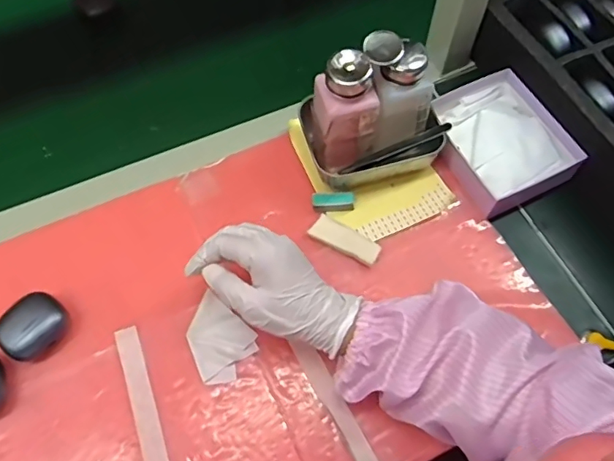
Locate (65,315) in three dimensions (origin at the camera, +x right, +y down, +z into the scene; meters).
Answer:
(-0.219, 0.076, 0.479)

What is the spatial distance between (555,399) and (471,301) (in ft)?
0.311

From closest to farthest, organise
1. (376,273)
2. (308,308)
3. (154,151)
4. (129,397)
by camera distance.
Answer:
(308,308) → (129,397) → (376,273) → (154,151)

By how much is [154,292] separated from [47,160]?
21.6 cm

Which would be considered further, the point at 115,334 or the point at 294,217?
the point at 294,217

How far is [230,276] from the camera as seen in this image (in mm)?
422

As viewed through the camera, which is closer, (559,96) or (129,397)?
(129,397)

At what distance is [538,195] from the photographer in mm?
547

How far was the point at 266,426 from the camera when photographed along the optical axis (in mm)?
445

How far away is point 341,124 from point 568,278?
0.267 meters

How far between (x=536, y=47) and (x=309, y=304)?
0.362m

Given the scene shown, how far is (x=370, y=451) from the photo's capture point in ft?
1.438

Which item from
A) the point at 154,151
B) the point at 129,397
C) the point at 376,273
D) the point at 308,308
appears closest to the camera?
the point at 308,308

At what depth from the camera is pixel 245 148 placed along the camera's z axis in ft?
1.863

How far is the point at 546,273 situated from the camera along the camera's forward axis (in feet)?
1.689

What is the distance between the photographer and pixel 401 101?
1.595 ft

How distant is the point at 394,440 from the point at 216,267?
206mm

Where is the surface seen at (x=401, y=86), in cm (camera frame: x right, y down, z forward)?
(8.5, -12.9, 47.6)

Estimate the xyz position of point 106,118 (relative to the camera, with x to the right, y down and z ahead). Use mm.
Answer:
(-229, -127, 604)

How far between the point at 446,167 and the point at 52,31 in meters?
0.528

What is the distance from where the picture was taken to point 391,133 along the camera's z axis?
519 millimetres

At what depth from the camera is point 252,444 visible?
0.439 m

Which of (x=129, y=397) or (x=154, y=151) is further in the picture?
(x=154, y=151)
